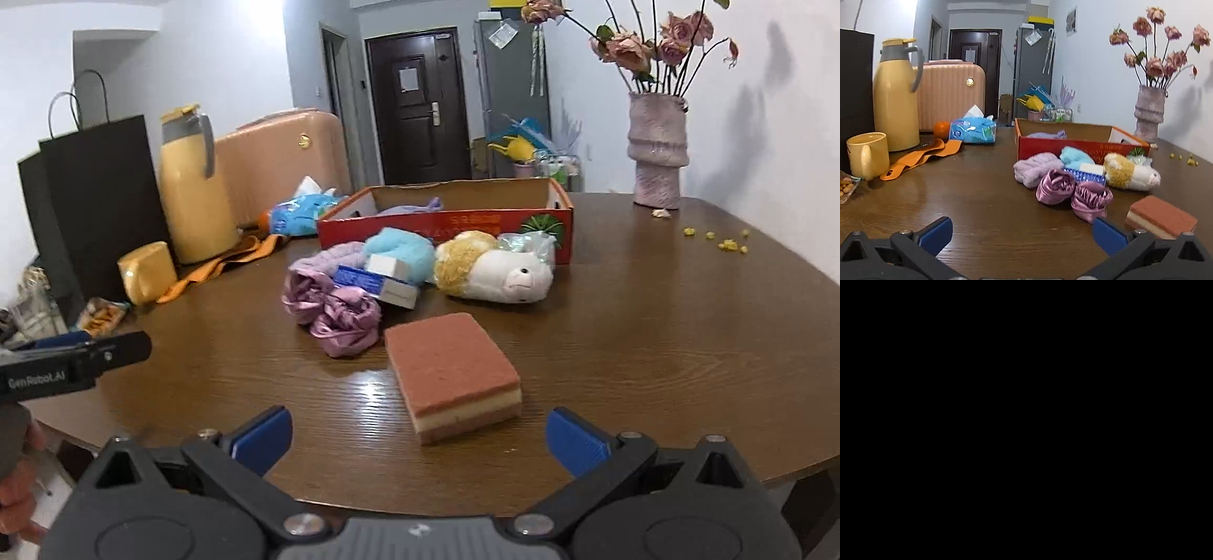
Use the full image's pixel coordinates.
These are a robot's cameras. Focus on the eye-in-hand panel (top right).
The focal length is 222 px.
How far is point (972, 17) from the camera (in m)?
3.965
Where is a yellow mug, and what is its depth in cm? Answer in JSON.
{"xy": [868, 154], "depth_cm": 32.8}
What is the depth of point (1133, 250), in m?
0.076
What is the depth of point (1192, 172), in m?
0.528
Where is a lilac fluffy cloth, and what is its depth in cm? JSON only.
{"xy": [1035, 167], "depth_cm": 39.0}
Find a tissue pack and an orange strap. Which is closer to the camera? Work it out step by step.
Tissue pack: at (973, 129), depth ≈ 60.3 cm
Orange strap: at (921, 157), depth ≈ 47.1 cm
Compare the depths: 47.1 < 60.3
Answer: orange strap
